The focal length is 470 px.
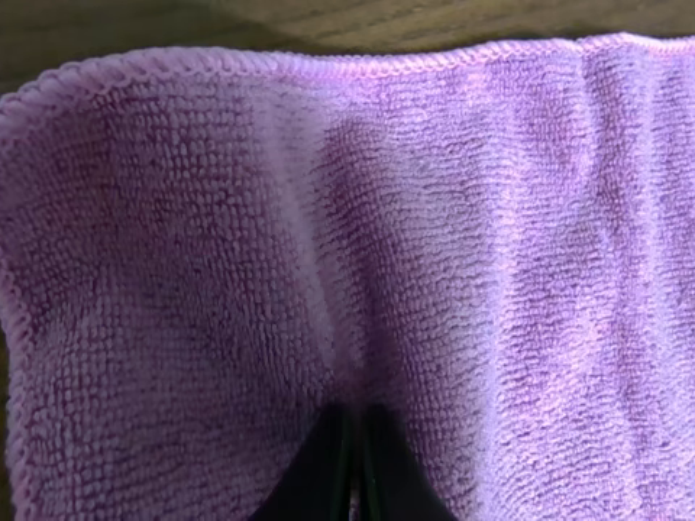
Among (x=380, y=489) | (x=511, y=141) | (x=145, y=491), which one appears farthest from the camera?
(x=511, y=141)

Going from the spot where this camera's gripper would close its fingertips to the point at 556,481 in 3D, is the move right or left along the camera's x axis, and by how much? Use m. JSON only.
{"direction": "right", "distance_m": 0.051}

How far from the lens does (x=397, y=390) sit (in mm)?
99

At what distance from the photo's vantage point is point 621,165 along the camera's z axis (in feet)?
0.42

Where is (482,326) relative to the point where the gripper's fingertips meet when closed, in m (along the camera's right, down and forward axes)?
(0.031, -0.019, 0.011)

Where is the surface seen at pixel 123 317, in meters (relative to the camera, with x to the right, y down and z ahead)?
(-0.041, 0.010, 0.085)

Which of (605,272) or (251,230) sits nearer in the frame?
(251,230)

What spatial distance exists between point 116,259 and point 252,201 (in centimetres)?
2.7

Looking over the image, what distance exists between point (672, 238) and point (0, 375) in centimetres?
16.7

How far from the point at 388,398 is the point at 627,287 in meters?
0.08

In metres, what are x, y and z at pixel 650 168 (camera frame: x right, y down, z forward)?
(0.088, -0.027, 0.134)

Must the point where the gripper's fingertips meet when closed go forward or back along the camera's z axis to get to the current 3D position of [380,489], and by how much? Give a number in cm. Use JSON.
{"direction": "back", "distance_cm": 3.4}

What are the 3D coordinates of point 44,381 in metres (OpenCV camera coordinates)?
(-0.051, 0.020, 0.079)

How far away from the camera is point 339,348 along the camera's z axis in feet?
0.32

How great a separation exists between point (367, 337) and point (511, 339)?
3.8 cm

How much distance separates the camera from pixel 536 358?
11.4 cm

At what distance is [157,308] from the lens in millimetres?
88

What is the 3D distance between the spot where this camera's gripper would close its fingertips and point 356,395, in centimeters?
0.7

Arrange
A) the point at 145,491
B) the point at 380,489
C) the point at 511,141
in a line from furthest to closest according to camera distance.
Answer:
the point at 511,141
the point at 145,491
the point at 380,489

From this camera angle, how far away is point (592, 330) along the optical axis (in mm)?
122

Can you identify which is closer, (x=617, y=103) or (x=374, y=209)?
(x=374, y=209)

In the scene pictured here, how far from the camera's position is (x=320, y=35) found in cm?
10.6

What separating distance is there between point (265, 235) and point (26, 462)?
5.5cm

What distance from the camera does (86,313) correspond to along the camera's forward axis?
0.08 m

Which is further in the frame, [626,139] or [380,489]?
[626,139]

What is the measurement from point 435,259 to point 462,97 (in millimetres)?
42

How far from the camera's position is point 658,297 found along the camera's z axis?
0.429 ft
